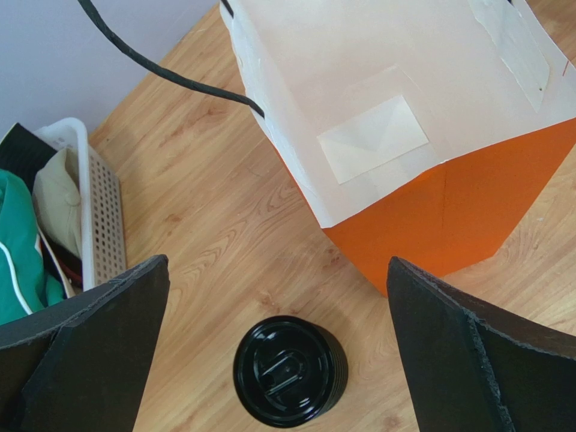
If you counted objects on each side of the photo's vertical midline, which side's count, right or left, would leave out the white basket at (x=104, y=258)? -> Right.
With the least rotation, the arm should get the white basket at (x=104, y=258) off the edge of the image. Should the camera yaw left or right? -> Right.
